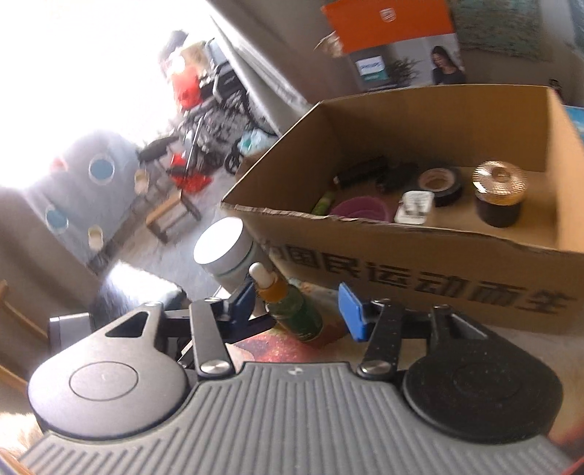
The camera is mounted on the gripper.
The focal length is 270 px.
1. Please report the distance between the lens and the dropper bottle at (294, 311).
about 22.4 centimeters
2. What's the camera depth reading for the point at (436, 320)?
about 7.5 centimeters
3. I want to know how far the wheelchair at (215, 109) is from the camera.
about 165.4 centimeters
4. depth of the small white case at (414, 208)
about 25.1 centimeters
5. The black tape roll at (440, 184) — depth?
about 31.0 centimeters
6. which one closer to camera, the gold-lidded jar at (498, 192) or the box at (401, 240)?
the box
7. Depth comparison between the point at (231, 425) and the pink bowl at (360, 208): which is farther?
the pink bowl at (360, 208)
